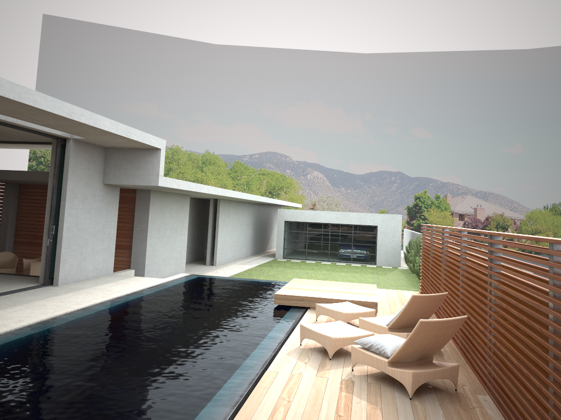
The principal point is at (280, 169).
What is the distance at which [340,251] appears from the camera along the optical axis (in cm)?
2651

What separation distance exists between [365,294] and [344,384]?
192 inches

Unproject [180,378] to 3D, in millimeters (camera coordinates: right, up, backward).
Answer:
(-1078, -2260, -5219)

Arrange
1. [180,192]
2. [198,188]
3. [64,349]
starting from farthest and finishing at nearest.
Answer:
[180,192] → [198,188] → [64,349]

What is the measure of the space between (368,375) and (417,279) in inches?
617

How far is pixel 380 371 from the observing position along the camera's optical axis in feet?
19.0

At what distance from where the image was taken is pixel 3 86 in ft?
22.3

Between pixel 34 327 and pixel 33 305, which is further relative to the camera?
pixel 33 305

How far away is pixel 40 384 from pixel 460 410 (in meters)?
4.17

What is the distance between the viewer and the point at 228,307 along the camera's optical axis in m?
9.21

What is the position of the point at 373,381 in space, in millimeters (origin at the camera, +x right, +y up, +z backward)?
(1038, -2381, -5413)

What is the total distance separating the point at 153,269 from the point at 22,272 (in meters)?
4.43

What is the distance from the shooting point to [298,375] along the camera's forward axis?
5.50m

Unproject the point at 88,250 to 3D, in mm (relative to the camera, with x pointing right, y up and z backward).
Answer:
(-4613, -1957, -11631)

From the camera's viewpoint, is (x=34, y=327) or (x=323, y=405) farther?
(x=34, y=327)

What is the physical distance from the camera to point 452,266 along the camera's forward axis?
7.65 m

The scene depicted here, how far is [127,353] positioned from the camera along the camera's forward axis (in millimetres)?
6039

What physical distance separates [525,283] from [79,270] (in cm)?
986

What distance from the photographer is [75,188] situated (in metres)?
11.1

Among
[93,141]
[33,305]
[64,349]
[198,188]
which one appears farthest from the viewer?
[198,188]

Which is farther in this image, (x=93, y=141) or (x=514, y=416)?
(x=93, y=141)

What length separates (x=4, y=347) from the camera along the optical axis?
19.7 ft

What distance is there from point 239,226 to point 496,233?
20.6 meters
